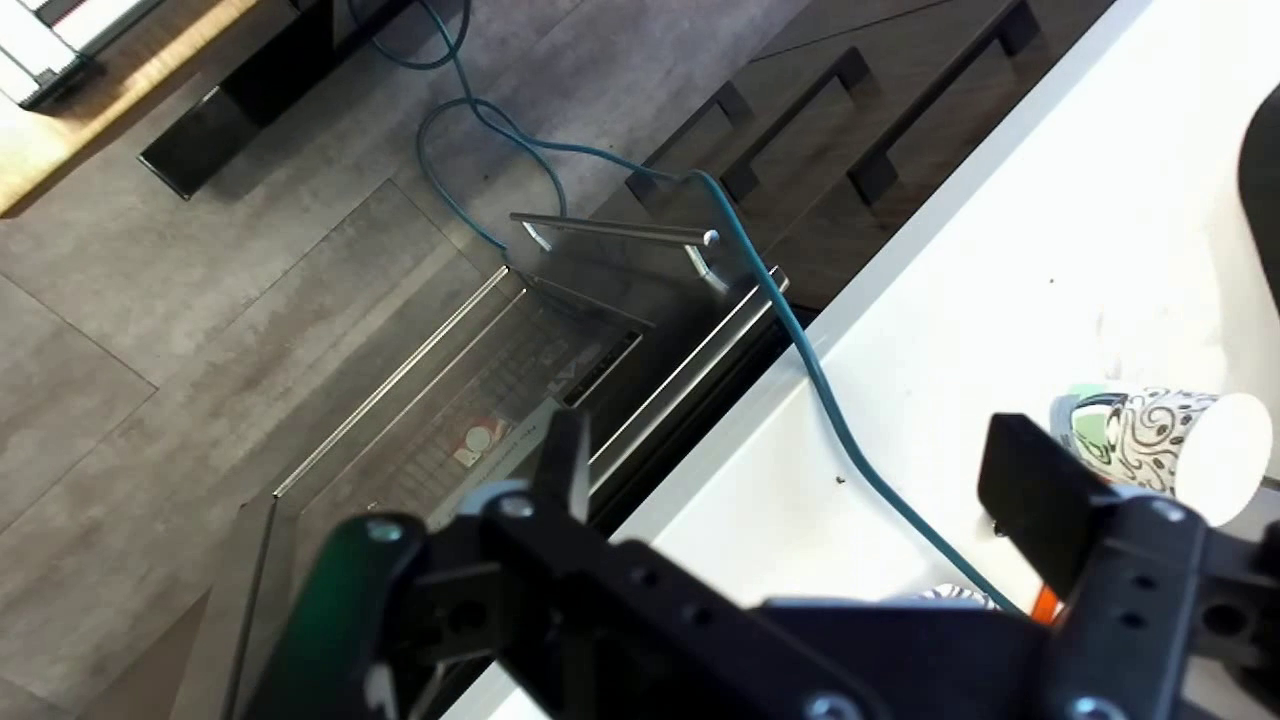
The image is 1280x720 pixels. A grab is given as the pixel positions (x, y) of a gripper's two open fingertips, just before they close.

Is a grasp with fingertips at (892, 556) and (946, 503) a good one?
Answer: Yes

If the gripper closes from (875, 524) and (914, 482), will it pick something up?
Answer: Yes

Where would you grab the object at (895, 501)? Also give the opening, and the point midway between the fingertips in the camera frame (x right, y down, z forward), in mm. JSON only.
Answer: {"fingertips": [[879, 519], [908, 487]], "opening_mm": 30, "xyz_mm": [172, 97, 507]}

